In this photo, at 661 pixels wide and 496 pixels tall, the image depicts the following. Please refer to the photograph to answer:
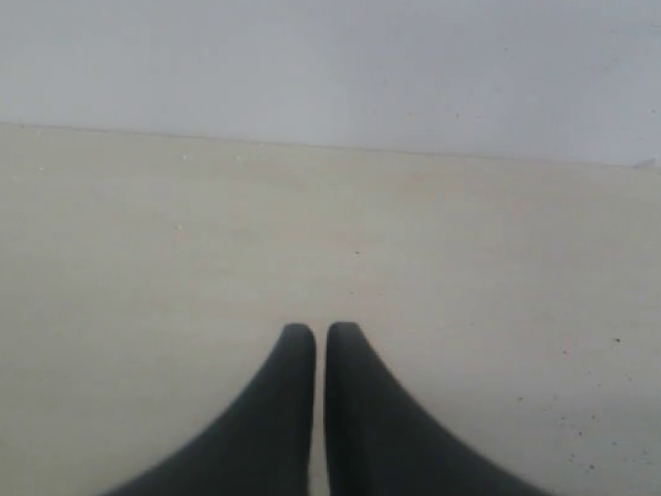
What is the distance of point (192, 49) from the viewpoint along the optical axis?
0.630 meters

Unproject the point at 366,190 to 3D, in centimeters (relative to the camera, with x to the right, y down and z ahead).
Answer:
(3.6, -5.8, 60.2)

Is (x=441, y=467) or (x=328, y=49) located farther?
(x=328, y=49)

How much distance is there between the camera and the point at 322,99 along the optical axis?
656 mm

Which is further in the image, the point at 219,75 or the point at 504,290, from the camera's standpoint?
the point at 219,75

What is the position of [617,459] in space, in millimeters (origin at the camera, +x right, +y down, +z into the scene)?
(160, 118, 344)

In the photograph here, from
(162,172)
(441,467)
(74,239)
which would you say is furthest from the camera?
(162,172)

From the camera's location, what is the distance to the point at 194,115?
0.673 m

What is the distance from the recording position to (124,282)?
0.454 metres

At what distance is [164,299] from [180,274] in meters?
0.032

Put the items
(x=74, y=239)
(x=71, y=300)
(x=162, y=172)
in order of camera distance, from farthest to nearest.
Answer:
(x=162, y=172) > (x=74, y=239) > (x=71, y=300)

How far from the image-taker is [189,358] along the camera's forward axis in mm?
392

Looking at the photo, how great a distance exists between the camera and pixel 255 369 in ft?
1.269

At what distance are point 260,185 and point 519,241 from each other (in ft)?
0.828

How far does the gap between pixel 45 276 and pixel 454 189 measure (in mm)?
385

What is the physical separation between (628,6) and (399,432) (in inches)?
25.18

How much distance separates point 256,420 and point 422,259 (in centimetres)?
43.3

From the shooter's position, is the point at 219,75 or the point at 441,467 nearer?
the point at 441,467

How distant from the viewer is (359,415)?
0.267 feet

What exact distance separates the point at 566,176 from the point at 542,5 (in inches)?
7.04

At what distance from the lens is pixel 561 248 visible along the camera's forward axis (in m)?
0.531

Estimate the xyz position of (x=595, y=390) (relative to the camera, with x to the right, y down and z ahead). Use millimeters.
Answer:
(168, 90, 389)

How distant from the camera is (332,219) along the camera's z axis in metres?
0.549
